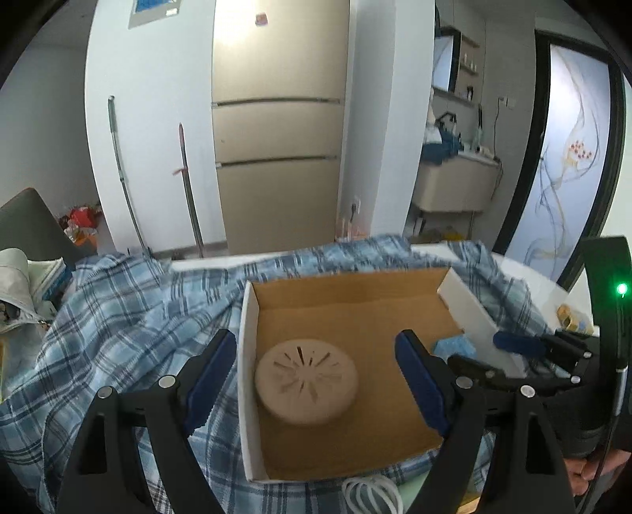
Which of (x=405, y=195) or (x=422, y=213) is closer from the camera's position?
(x=405, y=195)

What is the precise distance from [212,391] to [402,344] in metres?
0.085

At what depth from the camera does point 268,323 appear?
240 millimetres

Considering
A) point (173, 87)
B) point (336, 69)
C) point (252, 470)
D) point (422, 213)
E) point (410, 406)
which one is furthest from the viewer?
point (422, 213)

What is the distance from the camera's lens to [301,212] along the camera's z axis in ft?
3.494

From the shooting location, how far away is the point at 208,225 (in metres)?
1.478

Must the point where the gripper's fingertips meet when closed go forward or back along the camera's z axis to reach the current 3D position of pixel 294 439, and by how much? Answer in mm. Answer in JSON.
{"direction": "forward", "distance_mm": 19}

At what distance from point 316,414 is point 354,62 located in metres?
1.642

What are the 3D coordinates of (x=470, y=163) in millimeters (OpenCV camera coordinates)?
(949, -633, 1171)

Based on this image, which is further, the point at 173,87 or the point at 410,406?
the point at 173,87

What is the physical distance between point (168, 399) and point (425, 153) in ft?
4.646

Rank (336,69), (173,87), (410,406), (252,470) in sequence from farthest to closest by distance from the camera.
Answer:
1. (173,87)
2. (336,69)
3. (410,406)
4. (252,470)

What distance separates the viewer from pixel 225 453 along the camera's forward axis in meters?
0.128

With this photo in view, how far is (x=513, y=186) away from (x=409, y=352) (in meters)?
2.041

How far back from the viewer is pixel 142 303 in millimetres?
241

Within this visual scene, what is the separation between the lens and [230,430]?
0.480 ft

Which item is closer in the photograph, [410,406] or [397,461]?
[397,461]

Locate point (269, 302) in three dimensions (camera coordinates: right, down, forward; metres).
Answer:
(-0.048, 0.037, 0.251)

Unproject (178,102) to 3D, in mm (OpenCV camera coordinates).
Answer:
(-759, -909, 952)

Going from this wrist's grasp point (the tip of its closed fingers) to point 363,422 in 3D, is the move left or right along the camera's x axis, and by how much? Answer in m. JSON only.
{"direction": "right", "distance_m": 0.039}

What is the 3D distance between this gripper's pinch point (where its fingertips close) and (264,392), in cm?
8.0

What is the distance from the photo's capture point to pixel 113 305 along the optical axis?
20.6 cm

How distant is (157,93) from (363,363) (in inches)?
60.94

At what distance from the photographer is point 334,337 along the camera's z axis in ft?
0.763

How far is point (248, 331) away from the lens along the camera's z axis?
0.198 m

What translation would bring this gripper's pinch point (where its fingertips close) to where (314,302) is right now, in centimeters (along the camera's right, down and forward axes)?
(-0.2, 0.4, 13.0)

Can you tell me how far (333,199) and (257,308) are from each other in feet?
2.967
